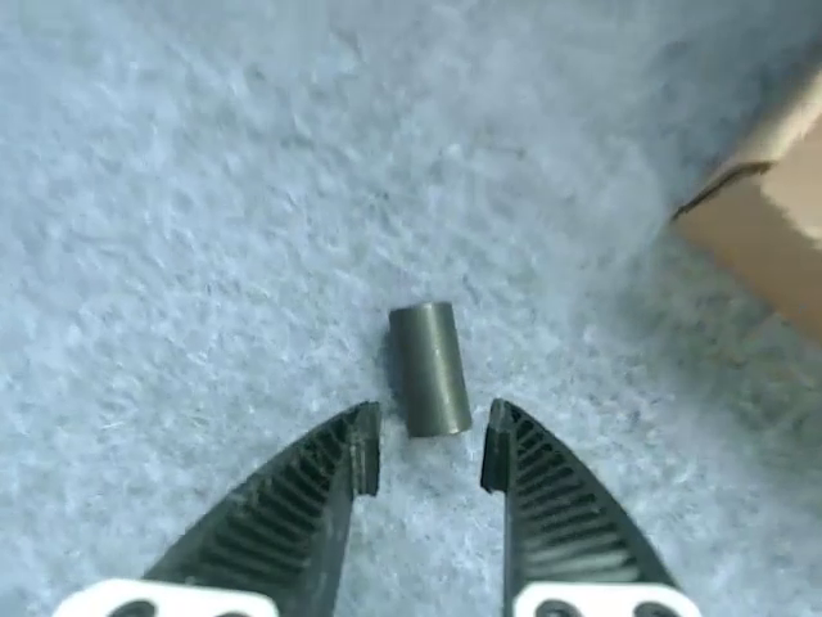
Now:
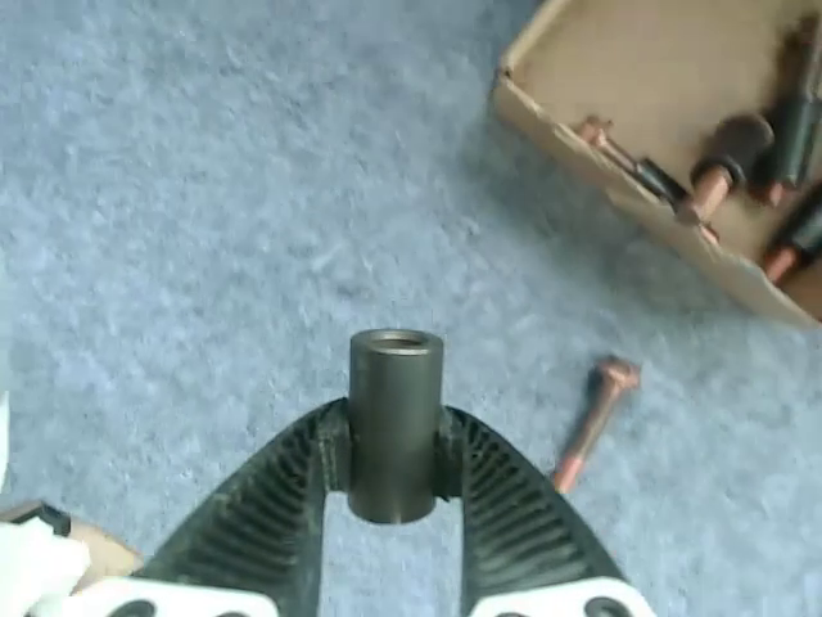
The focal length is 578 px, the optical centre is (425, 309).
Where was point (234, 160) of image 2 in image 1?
[280, 269]
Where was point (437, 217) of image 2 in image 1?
[580, 383]
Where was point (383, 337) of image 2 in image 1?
moved
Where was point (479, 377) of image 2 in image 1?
out of view
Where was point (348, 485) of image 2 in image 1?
on the gripper
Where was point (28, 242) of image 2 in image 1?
out of view
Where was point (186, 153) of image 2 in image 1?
[211, 254]
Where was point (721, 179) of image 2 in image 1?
out of view
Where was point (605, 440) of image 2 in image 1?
out of view
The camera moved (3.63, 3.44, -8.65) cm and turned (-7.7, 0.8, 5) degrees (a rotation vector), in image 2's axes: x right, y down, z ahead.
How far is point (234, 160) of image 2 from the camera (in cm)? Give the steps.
Match in image 1: (280, 269)
Lens distortion: small
With the camera's turn undone = (280, 269) rotated by (7.7, -0.8, -5) degrees = (262, 203)
Parallax in y = 203 - 160 = 43 px
Pixels from centre = 203 - 309 = -106 px
Depth = (focal length * move down - pixels from centre * move ahead) / parallax = (578 * 3.44 - (-106) * (-8.65)) / 43 = (1988.32 - 916.9) / 43 = 1071.42 / 43 = 24.9 cm
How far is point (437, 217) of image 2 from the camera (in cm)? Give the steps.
Match in image 1: (580, 383)
Lens distortion: small
With the camera's turn undone = (580, 383) rotated by (7.7, -0.8, -5) degrees = (573, 292)
Parallax in x = 573 - 437 = 136 px
Pixels from centre = 573 - 425 = 148 px
Depth = (focal length * move right - pixels from centre * move ahead) / parallax = (578 * 3.63 - 148 * (-8.65)) / 136 = (2098.14 - (-1280.2)) / 136 = 3378.34 / 136 = 24.8 cm
